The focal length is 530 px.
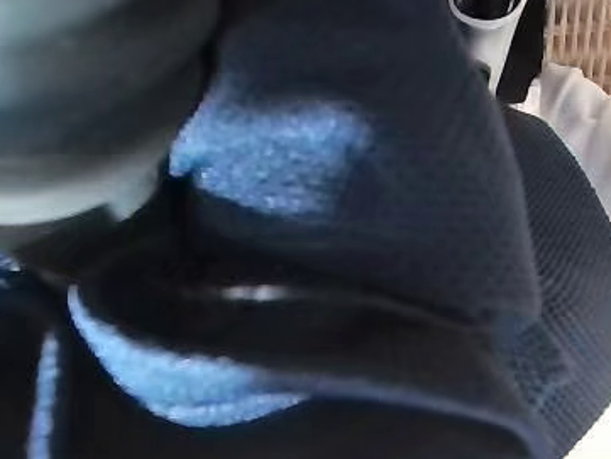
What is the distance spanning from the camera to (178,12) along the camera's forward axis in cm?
5.1

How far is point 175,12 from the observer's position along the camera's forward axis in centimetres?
5.0

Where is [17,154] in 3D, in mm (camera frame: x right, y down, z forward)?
(-28, -7, 52)

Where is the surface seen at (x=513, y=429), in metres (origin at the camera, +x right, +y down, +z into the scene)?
(0.022, 0.021, 0.056)

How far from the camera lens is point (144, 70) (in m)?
0.051

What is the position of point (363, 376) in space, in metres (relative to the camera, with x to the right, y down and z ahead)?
(0.006, 0.014, 0.051)

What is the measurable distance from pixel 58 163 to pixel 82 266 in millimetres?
12

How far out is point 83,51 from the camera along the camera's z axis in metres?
0.046

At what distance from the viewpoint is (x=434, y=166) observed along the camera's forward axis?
0.058m

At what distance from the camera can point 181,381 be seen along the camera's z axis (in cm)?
5.3

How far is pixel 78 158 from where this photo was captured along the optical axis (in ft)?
0.175

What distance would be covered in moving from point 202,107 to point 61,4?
20 mm

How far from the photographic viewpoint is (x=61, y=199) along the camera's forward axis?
0.055 metres

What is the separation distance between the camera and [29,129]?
0.050 metres
